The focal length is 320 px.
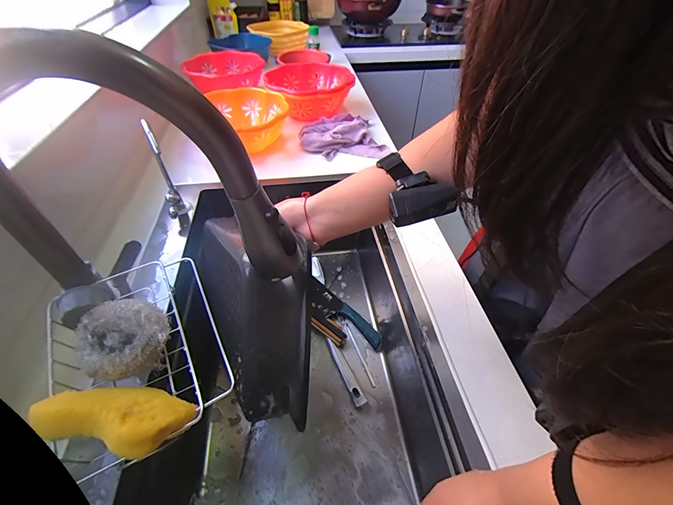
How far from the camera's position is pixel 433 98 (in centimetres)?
161.4

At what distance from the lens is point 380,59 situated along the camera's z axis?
4.795ft

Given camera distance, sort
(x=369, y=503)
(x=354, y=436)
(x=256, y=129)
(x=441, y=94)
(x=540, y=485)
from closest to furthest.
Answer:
(x=540, y=485), (x=369, y=503), (x=354, y=436), (x=256, y=129), (x=441, y=94)

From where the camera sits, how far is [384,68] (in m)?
1.43

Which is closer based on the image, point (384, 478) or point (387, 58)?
point (384, 478)

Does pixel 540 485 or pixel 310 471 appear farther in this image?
pixel 310 471

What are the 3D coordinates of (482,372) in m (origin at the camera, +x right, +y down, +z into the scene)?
(0.182, 0.149, 0.398)

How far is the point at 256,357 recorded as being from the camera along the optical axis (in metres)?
0.36

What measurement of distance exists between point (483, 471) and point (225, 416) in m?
0.42

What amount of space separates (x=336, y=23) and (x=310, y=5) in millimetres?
180

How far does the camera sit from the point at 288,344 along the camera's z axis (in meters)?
0.37

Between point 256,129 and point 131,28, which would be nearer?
point 256,129

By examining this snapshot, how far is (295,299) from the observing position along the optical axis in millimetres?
358

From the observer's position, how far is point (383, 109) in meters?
1.55

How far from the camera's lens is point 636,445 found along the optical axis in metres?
0.14

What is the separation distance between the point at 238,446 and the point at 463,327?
0.42 meters

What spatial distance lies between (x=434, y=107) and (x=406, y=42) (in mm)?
326

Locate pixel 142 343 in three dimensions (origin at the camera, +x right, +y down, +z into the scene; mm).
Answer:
(-180, 84, 297)

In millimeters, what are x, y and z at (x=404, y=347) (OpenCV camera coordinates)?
(136, 191, 645)

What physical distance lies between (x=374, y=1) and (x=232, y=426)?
64.43 inches

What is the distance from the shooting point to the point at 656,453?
12.7 cm

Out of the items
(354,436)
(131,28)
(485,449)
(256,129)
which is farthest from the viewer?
(131,28)

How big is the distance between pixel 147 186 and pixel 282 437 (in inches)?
22.72
